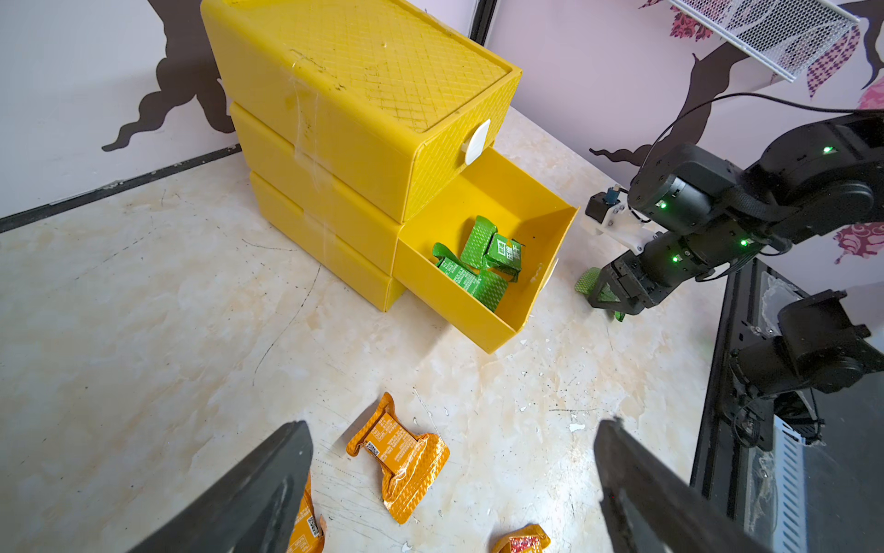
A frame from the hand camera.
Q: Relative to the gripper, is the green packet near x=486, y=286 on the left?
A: No.
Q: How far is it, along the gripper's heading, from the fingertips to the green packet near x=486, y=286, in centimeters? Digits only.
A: 20.9
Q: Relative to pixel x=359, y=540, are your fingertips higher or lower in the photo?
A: Higher.
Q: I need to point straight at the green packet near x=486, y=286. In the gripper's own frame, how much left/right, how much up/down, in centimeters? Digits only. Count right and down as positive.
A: 4.2, 7.3
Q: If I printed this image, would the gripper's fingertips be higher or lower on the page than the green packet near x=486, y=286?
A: Lower.
